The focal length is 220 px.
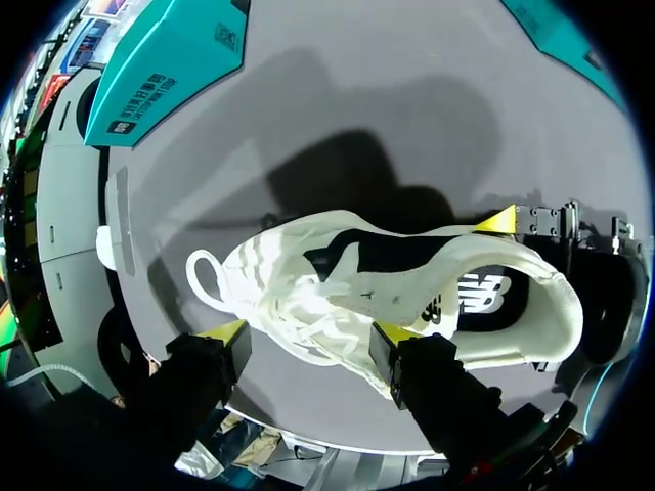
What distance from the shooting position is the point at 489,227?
0.119 metres

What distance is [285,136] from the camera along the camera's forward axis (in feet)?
0.653

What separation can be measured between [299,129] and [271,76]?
0.288 ft

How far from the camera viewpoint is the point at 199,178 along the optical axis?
25.1 cm

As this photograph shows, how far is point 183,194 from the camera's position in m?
0.268

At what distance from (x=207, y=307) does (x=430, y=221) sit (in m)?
0.318

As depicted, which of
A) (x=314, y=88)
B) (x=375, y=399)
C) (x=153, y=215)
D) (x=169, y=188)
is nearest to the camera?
(x=314, y=88)

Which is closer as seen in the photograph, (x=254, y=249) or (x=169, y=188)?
(x=254, y=249)

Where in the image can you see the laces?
[298, 297]

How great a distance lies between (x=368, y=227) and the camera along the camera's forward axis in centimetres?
17.7

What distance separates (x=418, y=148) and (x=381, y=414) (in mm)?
325

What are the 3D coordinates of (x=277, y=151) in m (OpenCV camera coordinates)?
(-0.043, -0.095, 0.205)

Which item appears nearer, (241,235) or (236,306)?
(236,306)

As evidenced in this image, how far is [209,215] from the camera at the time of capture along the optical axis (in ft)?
0.832

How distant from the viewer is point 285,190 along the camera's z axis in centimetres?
21.0

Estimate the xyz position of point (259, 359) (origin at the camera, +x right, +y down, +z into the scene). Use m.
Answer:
(-0.088, 0.166, 0.274)

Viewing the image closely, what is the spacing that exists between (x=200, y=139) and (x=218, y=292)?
21.5 cm

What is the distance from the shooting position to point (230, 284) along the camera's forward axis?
7.18 inches
